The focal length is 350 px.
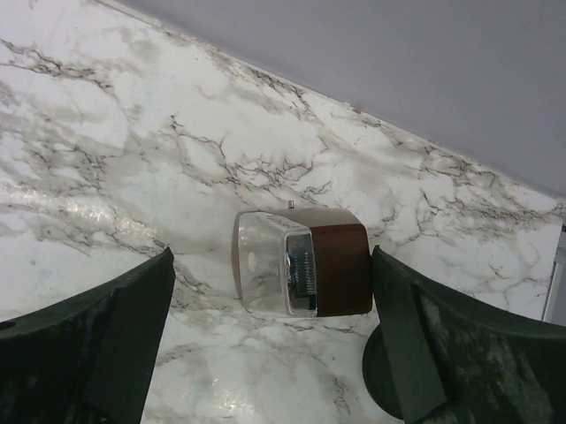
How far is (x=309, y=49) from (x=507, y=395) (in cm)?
34.3

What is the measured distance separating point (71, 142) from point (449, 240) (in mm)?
399

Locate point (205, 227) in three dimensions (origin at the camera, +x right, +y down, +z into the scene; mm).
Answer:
(-77, 13, 337)

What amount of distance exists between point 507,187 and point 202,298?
0.365m

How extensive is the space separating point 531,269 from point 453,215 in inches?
4.72

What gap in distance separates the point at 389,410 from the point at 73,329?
0.356 metres

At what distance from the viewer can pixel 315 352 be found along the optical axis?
0.348 m

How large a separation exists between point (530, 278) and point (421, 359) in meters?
0.395

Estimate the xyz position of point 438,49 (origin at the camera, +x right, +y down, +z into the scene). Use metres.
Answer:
(0.135, -0.146, 0.303)

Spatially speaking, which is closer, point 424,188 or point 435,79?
point 435,79

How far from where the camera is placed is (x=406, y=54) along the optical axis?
320mm

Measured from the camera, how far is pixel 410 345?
10.4 centimetres

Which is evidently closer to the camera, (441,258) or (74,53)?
(74,53)

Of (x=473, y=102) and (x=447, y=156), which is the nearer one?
(x=473, y=102)

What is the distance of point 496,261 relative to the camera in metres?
0.394

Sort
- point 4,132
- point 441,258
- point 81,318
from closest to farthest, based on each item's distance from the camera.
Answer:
point 81,318
point 4,132
point 441,258

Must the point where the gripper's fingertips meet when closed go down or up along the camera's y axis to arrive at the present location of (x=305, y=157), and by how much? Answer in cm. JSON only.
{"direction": "up", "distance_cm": 7.8}

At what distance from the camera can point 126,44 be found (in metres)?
0.335

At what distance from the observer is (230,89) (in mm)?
351

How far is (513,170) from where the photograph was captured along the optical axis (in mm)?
396

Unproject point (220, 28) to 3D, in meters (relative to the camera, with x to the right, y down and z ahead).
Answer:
(-0.064, -0.184, 0.341)

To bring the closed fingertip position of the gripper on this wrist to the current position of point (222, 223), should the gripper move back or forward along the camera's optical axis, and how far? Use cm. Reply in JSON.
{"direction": "forward", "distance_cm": 19.1}

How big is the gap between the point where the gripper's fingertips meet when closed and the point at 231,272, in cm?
19.8

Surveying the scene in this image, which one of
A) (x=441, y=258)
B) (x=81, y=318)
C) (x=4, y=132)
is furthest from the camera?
(x=441, y=258)

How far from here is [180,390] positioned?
0.321m

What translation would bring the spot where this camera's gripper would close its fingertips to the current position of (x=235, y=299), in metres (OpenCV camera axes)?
(-0.042, 0.063, 0.188)

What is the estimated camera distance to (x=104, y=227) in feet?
1.048
